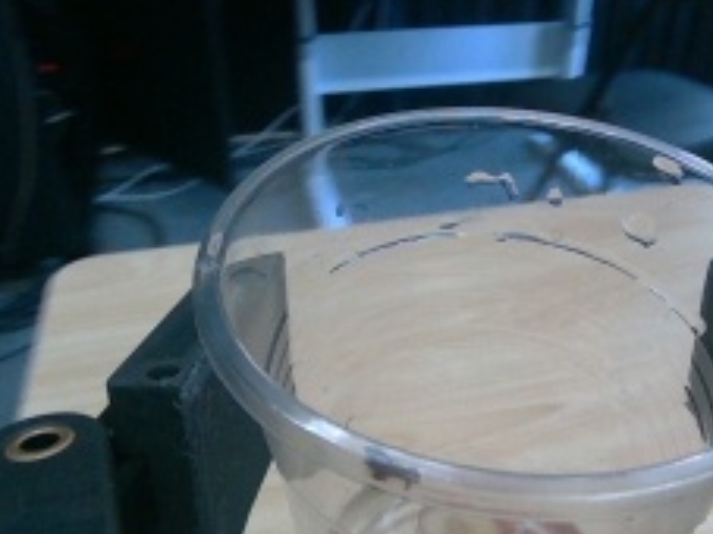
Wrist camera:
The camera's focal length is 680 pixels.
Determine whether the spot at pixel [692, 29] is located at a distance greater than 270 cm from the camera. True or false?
false
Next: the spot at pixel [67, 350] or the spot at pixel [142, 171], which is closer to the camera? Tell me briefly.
The spot at pixel [67, 350] is nearer.
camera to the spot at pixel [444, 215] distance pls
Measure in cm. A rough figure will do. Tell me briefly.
It's about 13 cm away.
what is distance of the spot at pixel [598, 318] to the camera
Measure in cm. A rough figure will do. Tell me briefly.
Depth: 13 cm.
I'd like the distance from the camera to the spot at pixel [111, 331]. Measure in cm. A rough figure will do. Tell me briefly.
37 cm, roughly.
